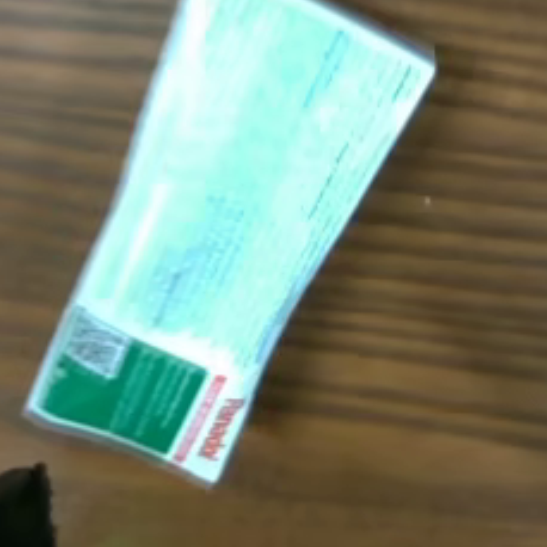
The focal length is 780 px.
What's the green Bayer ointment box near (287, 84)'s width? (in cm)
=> 4.5
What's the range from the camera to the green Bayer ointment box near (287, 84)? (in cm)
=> 15.0
